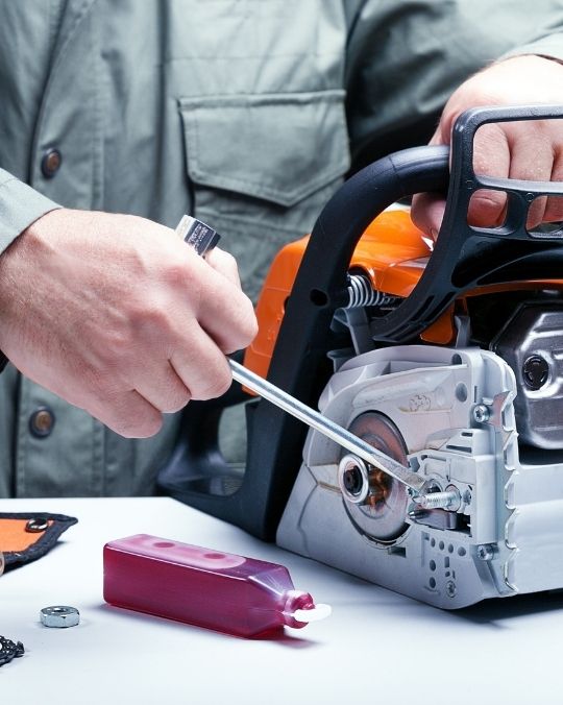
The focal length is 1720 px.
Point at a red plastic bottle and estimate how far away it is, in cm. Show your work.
Position in the image: (203, 586)
Edges: (103, 565), (328, 613)
Span in the image = √((328 − 103)² + (613 − 565)²) = 230 px
True span ≈ 11.4 cm
Distance = focal length × true span ÷ span in the image = 1720 × 11.4 ÷ 230 = 85.3 cm
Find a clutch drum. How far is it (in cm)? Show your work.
Position in the image: (374, 484)
Edges: (372, 411), (377, 540)
Span in the image = √((377 − 372)² + (540 − 411)²) = 129 px
True span ≈ 6.9 cm
Distance = focal length × true span ÷ span in the image = 1720 × 6.9 ÷ 129 = 92.0 cm
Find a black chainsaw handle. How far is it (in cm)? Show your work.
Position in the image: (293, 357)
Edges: (212, 513), (406, 150)
Span in the image = √((406 − 212)² + (513 − 150)²) = 412 px
True span ≈ 23.3 cm
Distance = focal length × true span ÷ span in the image = 1720 × 23.3 ÷ 412 = 97.3 cm
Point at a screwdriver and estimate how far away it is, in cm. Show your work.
Position in the image: (290, 403)
Edges: (177, 225), (415, 492)
Span in the image = √((415 − 177)² + (492 − 225)²) = 358 px
True span ≈ 18.1 cm
Distance = focal length × true span ÷ span in the image = 1720 × 18.1 ÷ 358 = 87.0 cm
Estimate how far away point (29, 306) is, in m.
0.855
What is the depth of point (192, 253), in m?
0.844
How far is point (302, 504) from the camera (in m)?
0.978
